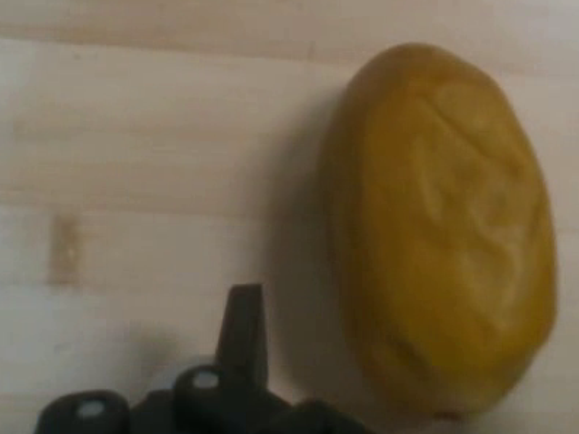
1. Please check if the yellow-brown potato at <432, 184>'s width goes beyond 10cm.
no
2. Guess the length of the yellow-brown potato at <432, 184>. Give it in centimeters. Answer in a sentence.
The estimate for the length of the yellow-brown potato at <432, 184> is 8.9cm.
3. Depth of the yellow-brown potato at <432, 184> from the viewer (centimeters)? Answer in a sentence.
Measured from the camera, the yellow-brown potato at <432, 184> is 20.1cm away.
